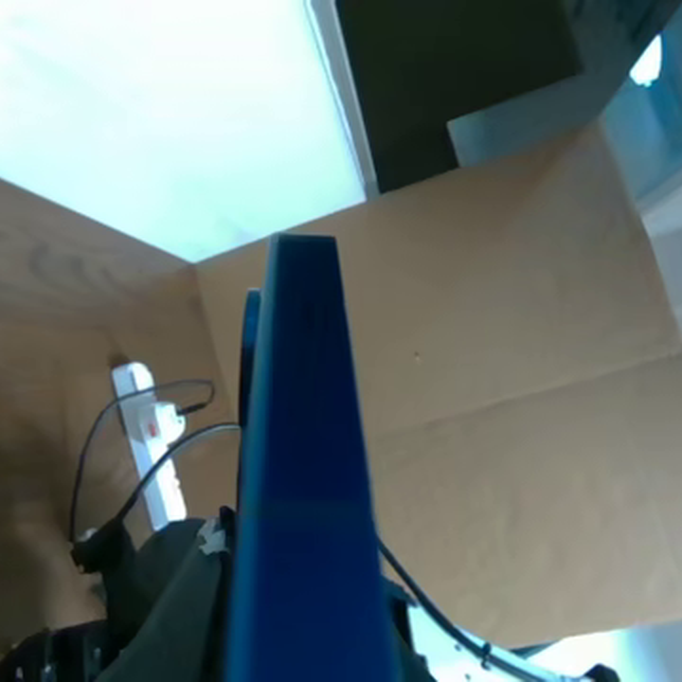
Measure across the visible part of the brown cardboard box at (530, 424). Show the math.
Actual size ≈ 80.3 cm
Opposite edges: (445, 174), (600, 630)
Size in the image = √((600 − 445)² + (630 − 174)²) = 482 px
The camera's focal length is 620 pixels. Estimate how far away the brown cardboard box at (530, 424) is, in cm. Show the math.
Distance = focal length × actual size / size in the image = 620 × 80.3 / 482 = 103.3 cm
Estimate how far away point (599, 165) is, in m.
1.017
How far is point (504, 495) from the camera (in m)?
1.042
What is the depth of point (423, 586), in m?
1.065
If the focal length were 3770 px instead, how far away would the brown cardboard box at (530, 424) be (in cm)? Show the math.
Distance = focal length × actual size / size in the image = 3770 × 80.3 / 482 = 628.1 cm
